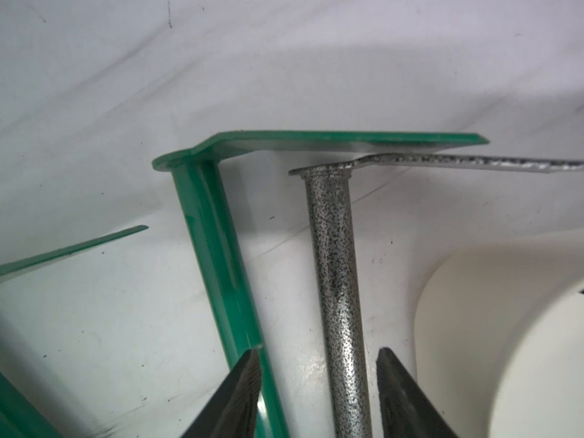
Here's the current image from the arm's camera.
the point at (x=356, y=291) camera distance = 127 millimetres
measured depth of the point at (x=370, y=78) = 136 millimetres
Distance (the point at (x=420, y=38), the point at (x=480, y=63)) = 38 millimetres
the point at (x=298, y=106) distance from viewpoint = 138 millimetres
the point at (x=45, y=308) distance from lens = 152 millimetres
